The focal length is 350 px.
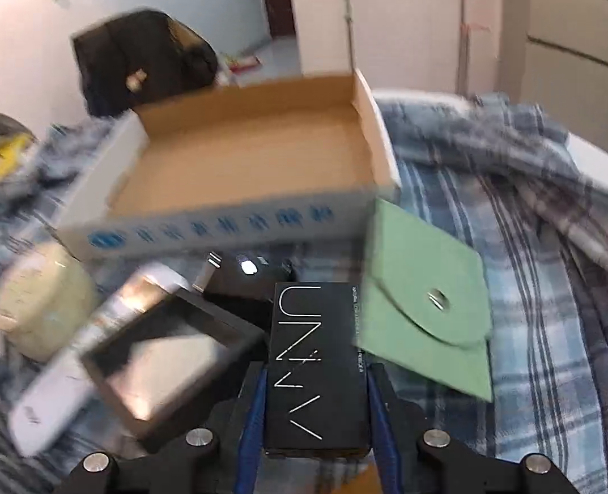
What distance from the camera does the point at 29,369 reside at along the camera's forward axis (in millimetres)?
166

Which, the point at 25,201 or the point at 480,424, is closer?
the point at 480,424

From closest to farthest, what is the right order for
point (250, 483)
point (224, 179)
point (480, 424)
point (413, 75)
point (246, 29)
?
point (250, 483), point (480, 424), point (224, 179), point (413, 75), point (246, 29)

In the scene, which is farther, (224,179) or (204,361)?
(224,179)

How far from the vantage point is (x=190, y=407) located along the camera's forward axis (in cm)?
11.4

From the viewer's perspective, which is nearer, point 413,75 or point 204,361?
point 204,361

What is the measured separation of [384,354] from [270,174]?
18.7cm

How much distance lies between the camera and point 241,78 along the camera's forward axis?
9.074 feet

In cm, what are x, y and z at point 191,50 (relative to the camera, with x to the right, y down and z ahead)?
(-47.5, -84.4, 125.3)

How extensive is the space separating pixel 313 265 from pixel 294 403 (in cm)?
10.5

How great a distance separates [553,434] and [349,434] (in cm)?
10.5

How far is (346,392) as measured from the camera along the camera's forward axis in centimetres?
10.5

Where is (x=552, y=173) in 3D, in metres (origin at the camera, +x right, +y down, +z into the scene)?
(0.152, -0.050, 0.172)

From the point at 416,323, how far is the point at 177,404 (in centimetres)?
9.8

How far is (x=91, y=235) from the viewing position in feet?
0.671

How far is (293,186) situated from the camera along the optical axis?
0.255 metres

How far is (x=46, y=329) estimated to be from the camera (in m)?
0.154

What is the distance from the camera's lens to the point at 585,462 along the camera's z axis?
0.315 feet

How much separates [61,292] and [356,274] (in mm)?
170

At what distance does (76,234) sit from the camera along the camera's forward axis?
0.204 metres

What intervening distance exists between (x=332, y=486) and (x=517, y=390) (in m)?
0.095

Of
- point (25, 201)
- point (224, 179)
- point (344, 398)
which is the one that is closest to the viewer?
point (344, 398)

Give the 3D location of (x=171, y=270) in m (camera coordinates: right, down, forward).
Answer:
(-0.079, 0.013, 0.196)
